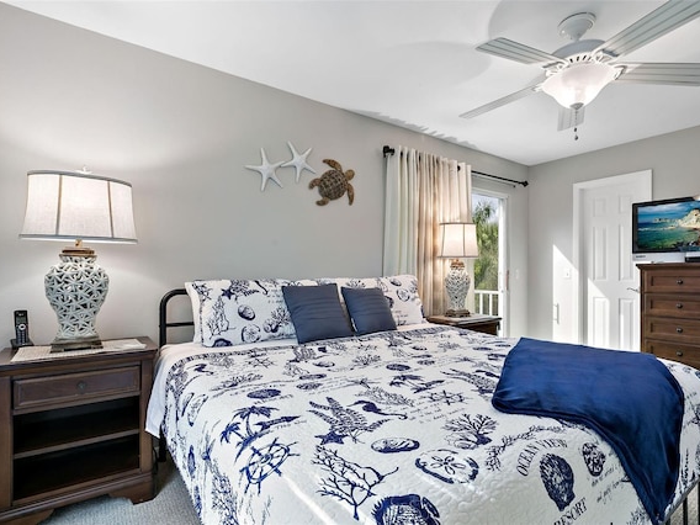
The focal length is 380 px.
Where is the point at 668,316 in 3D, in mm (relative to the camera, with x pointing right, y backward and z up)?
(2757, -3257, -464)

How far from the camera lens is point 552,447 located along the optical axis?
93 centimetres

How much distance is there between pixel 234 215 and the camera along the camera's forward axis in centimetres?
271

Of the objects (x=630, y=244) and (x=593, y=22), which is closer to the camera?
(x=593, y=22)

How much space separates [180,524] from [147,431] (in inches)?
17.8

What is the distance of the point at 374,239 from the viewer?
344cm

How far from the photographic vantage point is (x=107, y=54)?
230 centimetres

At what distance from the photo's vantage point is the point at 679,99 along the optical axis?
293 cm

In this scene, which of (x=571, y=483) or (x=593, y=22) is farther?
(x=593, y=22)

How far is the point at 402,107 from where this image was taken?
318cm

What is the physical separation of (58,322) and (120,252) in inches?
19.9

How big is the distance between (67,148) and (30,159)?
180 mm

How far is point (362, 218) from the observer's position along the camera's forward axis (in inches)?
133

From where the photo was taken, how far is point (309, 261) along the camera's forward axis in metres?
3.06

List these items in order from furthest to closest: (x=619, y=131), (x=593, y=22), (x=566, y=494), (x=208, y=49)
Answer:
1. (x=619, y=131)
2. (x=208, y=49)
3. (x=593, y=22)
4. (x=566, y=494)

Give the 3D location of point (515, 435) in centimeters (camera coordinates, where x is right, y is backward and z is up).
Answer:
(42, -97, -44)

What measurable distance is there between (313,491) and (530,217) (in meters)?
4.90

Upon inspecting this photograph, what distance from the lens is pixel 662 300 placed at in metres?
3.29

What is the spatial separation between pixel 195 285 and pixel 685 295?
383 cm

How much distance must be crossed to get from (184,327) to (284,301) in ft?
2.30

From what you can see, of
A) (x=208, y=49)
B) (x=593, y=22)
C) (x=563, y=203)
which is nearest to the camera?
(x=593, y=22)

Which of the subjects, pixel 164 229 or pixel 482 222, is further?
pixel 482 222

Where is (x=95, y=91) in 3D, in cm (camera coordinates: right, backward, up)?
(-147, -227, 99)
